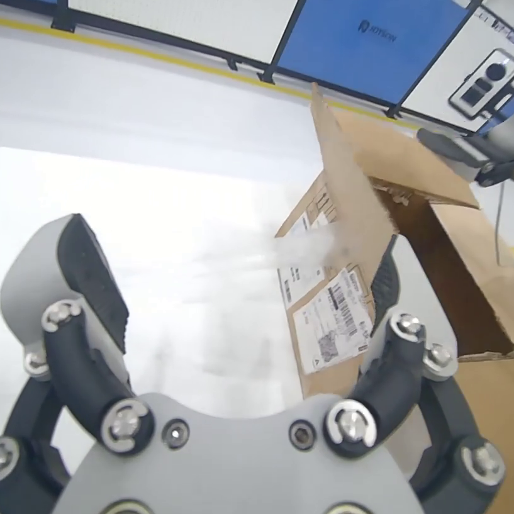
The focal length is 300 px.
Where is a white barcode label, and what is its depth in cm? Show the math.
Position in the image: (334, 327)
Edges: (319, 292), (342, 361)
Size in the image = sqrt((342 - 319)**2 + (361 - 292)**2) = 73 px
Real size ~ 8.0 cm
Depth = focal length * real size / size in the image = 300 * 8.0 / 73 = 32.9 cm
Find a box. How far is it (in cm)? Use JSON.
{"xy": [501, 327], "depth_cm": 32.1}
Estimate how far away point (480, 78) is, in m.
0.288
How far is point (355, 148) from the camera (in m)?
0.417
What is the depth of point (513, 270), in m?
0.395
